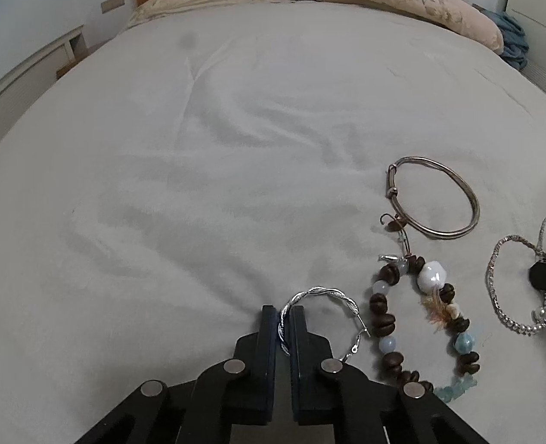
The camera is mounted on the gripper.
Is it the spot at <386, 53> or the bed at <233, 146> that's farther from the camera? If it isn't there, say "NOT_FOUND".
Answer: The spot at <386, 53>
